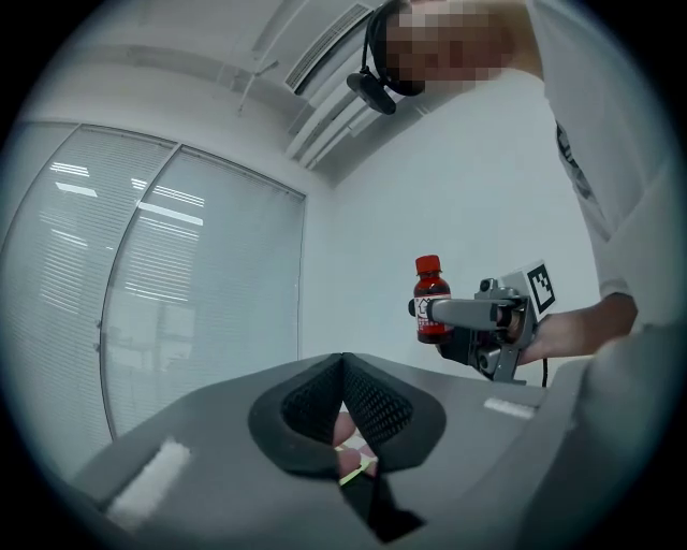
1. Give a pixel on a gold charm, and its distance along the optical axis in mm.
Not visible.
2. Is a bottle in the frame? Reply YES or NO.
YES.
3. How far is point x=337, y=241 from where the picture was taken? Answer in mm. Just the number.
1364
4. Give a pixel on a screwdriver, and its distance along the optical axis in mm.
No screwdriver in this image.
